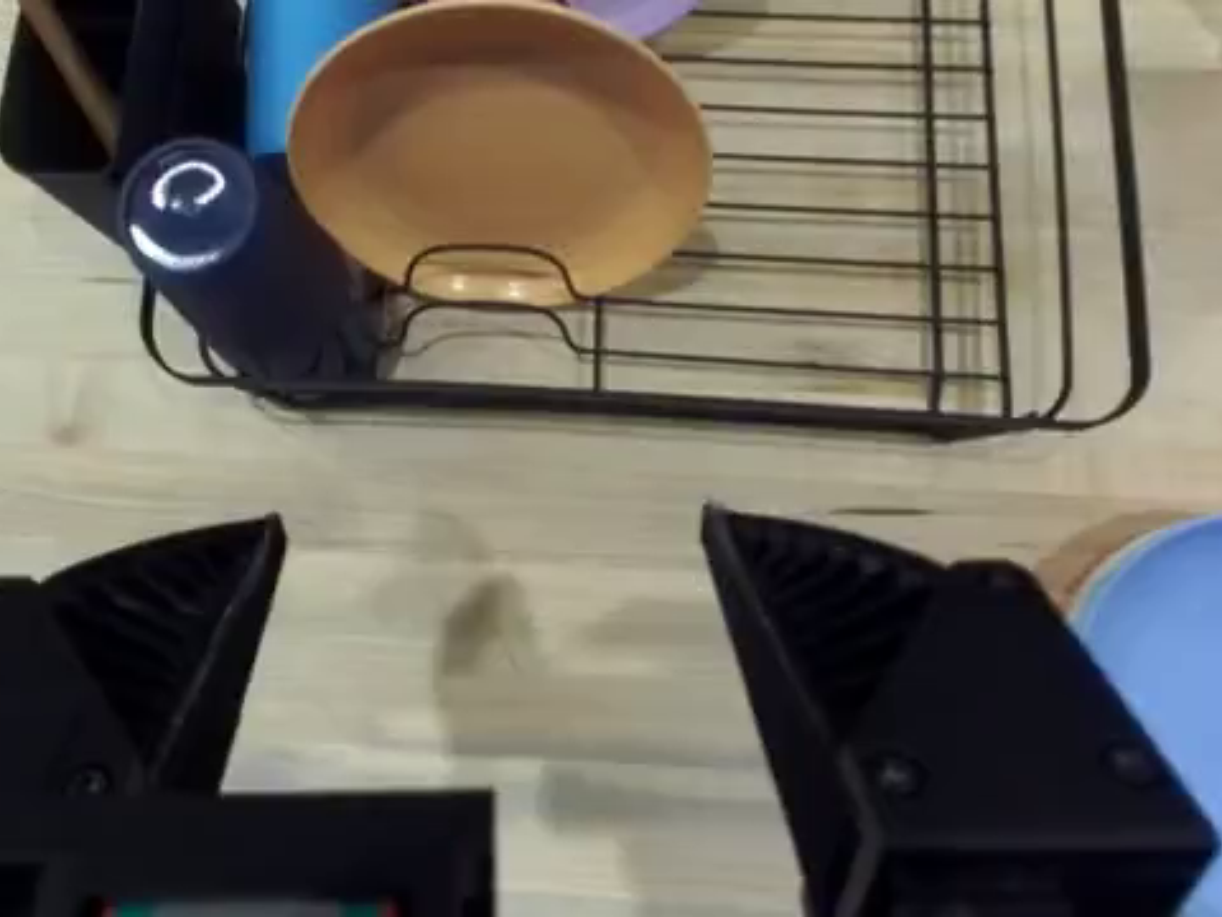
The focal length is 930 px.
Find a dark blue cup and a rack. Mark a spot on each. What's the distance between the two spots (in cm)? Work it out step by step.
Dark blue cup: pixel (232, 253), depth ≈ 31.8 cm
Rack: pixel (861, 306), depth ≈ 46.2 cm
Difference in the image plane ≈ 27.4 cm
Depth difference = 46.2 − 31.8 = 14.4 cm
Distance = √(difference in the image plane² + depth difference²) = √(27.4² + 14.4²) = 31.0 cm
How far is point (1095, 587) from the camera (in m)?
0.399
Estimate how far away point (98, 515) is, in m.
0.465
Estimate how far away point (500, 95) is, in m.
0.373
